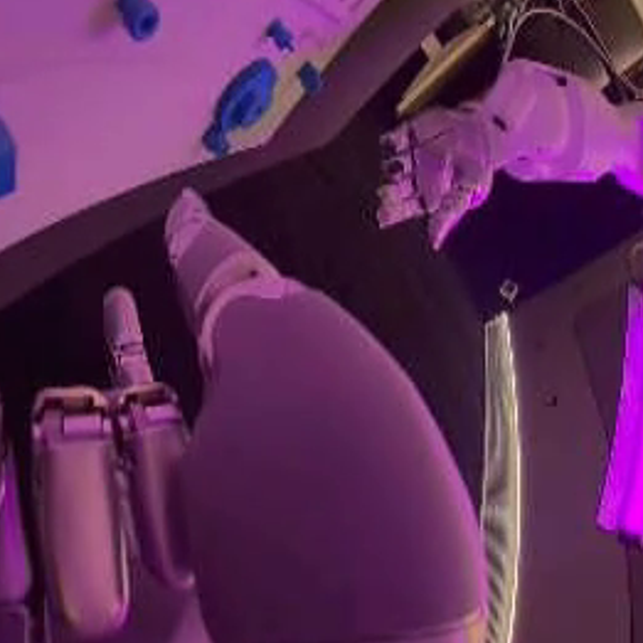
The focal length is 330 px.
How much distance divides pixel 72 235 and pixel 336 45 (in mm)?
313

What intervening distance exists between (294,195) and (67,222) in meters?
1.142

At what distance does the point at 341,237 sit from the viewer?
141.9cm

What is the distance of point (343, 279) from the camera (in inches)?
51.17

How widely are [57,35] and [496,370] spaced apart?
2.752 metres

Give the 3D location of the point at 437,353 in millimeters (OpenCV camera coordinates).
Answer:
(618, 124, 1753)

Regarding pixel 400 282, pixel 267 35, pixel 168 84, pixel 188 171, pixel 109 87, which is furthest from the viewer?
pixel 400 282

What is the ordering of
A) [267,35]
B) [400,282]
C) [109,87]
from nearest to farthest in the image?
[109,87]
[267,35]
[400,282]

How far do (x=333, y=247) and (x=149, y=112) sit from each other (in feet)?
3.874

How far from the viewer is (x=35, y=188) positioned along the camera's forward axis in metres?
0.129

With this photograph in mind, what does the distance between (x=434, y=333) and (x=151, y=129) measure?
5.869ft

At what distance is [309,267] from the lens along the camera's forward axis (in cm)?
115.9

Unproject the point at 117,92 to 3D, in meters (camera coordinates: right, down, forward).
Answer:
(-0.099, -0.101, 0.136)

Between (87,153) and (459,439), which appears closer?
(87,153)

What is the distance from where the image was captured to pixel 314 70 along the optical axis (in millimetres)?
310

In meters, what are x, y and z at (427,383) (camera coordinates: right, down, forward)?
(0.500, 0.217, 1.538)

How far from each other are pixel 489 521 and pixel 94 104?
74.36 inches

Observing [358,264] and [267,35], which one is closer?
[267,35]

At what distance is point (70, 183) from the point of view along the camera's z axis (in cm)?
15.5

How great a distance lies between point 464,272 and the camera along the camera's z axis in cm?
271.0

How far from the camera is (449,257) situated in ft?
8.914

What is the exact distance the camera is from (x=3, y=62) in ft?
0.220
